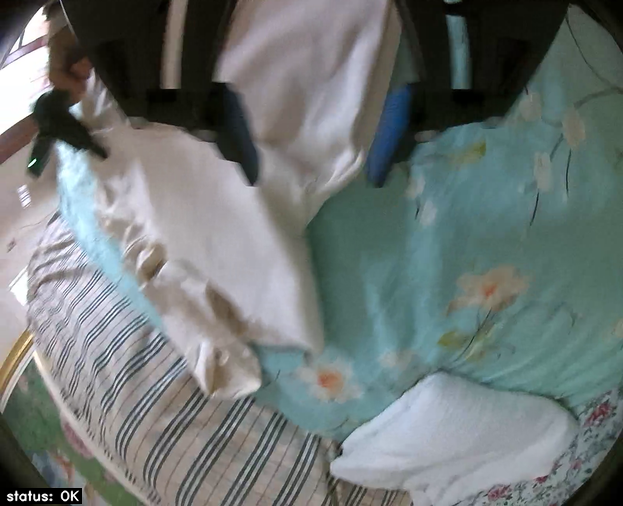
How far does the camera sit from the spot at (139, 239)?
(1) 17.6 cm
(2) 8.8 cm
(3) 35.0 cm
3
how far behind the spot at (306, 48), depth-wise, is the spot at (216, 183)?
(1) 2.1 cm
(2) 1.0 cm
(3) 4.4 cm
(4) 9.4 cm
4
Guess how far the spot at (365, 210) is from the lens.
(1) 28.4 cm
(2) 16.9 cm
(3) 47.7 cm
2
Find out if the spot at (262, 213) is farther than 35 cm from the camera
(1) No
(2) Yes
1
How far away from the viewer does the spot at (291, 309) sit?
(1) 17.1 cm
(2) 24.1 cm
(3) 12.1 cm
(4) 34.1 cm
2
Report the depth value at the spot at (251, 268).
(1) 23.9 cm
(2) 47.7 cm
1
